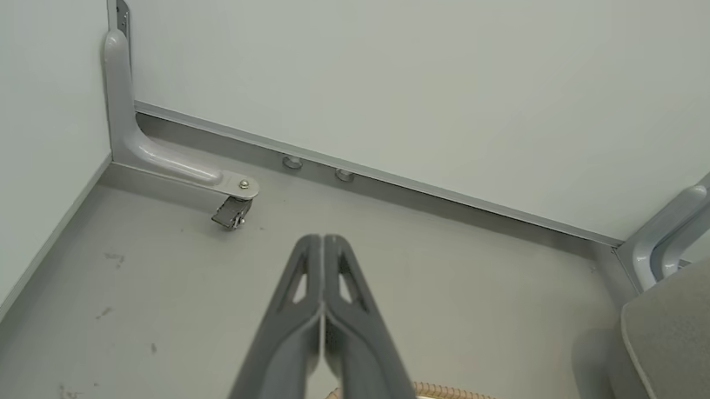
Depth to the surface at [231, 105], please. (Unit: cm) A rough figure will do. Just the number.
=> 65
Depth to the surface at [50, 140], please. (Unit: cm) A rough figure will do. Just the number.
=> 38
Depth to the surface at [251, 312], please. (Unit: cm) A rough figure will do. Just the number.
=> 55
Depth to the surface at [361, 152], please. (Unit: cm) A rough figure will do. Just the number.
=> 71
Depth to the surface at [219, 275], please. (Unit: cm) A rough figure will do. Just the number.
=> 57
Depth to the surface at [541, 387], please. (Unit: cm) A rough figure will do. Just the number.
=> 63
